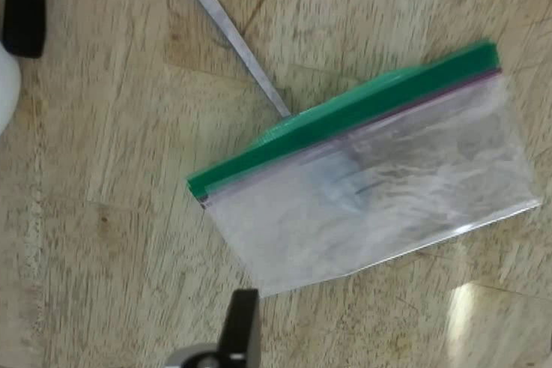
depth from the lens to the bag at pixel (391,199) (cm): 29.8
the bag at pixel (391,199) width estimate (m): 0.095
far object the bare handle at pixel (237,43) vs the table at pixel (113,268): table
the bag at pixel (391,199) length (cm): 16.6
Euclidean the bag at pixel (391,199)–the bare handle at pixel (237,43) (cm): 11.3
